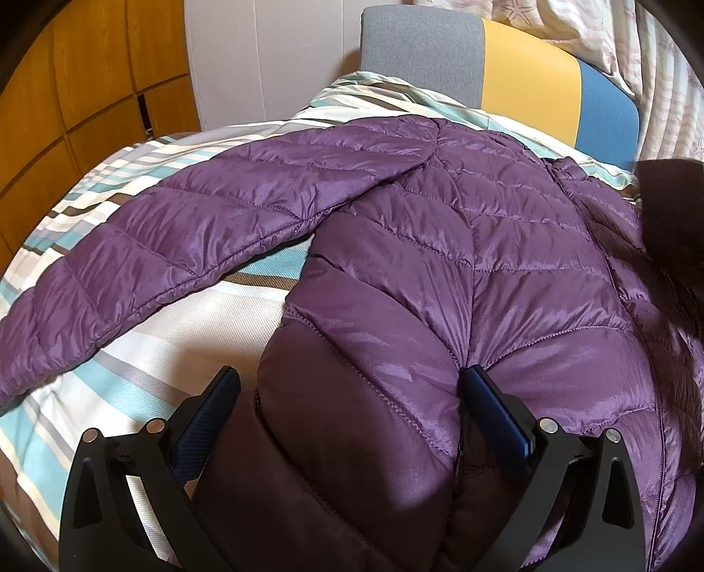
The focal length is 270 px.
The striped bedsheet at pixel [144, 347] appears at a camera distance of 0.117m.
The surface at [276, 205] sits 0.150m from the camera.
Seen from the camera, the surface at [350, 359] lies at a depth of 0.094m.
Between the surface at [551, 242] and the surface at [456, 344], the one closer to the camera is the surface at [456, 344].
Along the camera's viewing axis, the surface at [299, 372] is 0.094m out.
